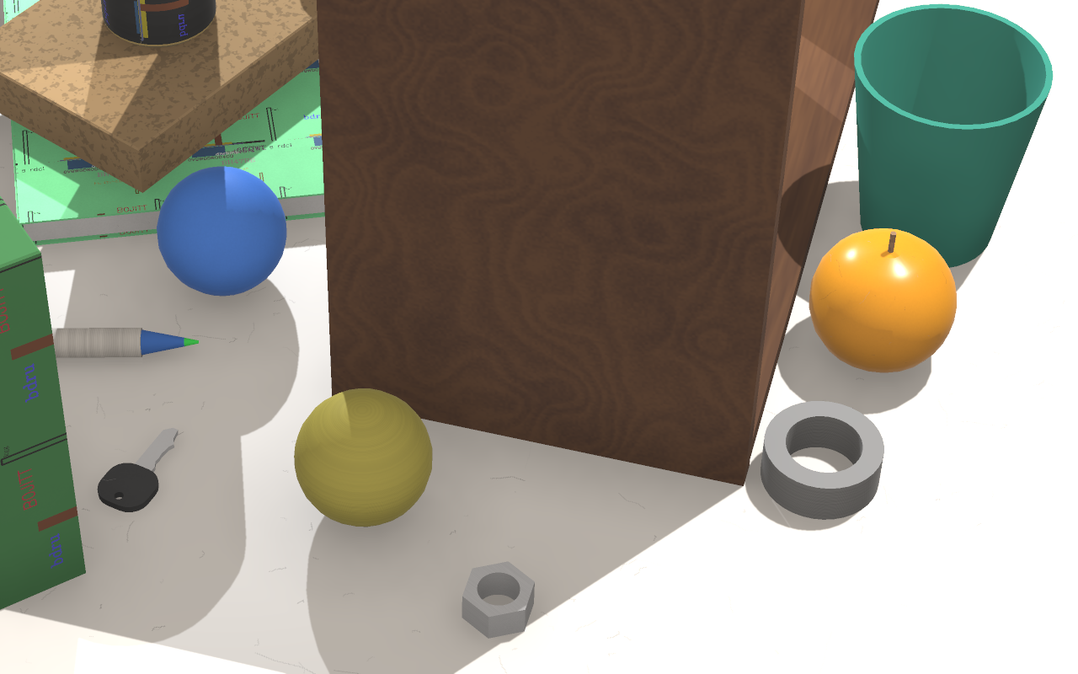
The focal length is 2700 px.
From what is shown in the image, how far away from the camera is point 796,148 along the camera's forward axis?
126.0cm

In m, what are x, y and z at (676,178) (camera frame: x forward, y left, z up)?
(1.017, -0.052, 0.060)

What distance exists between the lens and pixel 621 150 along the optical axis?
101.4 cm

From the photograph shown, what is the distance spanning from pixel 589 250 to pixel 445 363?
0.098 meters

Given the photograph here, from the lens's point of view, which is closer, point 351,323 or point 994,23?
point 351,323

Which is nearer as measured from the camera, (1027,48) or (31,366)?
(31,366)

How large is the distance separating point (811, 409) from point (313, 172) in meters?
0.264

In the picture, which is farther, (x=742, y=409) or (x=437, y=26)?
(x=742, y=409)

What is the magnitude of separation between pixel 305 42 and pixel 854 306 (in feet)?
1.011

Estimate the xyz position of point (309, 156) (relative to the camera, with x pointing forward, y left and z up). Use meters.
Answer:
(1.243, 0.106, 0.083)

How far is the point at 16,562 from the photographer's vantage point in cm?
105.3

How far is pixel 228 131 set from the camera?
1.254 meters

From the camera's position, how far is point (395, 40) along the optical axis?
1.006 metres

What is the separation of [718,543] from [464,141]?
0.201 meters

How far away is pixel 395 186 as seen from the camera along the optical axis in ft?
3.469

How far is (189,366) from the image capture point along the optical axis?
3.820 feet

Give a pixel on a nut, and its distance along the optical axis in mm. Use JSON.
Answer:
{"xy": [498, 585], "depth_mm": 1074}

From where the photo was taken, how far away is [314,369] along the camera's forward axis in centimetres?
116.5

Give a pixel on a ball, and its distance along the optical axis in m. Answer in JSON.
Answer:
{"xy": [221, 231], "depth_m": 1.156}
